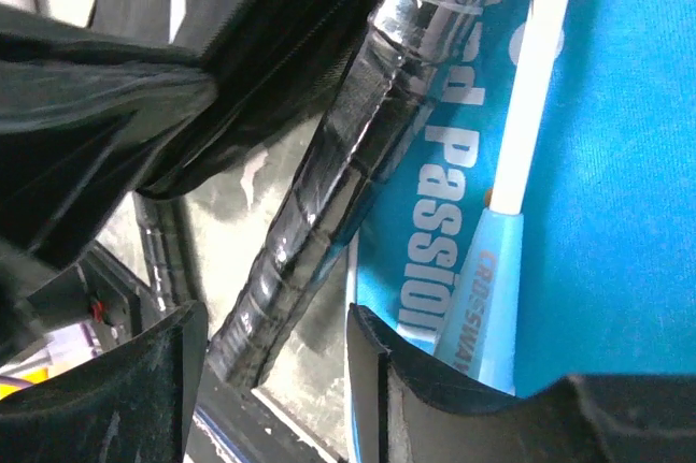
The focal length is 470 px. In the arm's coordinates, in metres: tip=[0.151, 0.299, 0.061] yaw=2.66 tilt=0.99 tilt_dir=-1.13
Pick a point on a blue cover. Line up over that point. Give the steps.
Blue cover: pixel (630, 300)
Where the gripper would land: (311, 301)
Offset right in the image ≈ 0.082 m
Offset up in the image ≈ 0.022 m
Image right, in the arm's axes = (cos(yaw), sin(yaw)) = (cos(2.66), sin(2.66)) = (-0.886, 0.463)
Image up, in the arm's axes = (-sin(yaw), cos(yaw)) = (-0.463, -0.886)
Move = offset right × image right + offset up × image up = 0.082 × (-0.886, 0.463) + 0.022 × (-0.463, -0.886) = (-0.083, 0.018) m
New position = tip + move = (0.151, 0.299) + (-0.083, 0.018) = (0.068, 0.317) m
Distance to move = √((-0.083)² + 0.018²) = 0.085 m
Lined up before the move (within 0.02 m)? 0.085 ≥ 0.02, so no
